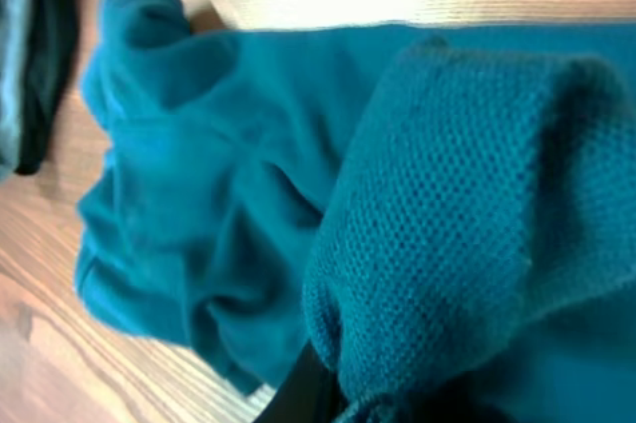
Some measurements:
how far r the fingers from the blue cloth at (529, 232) About 0.05 meters from the blue cloth.
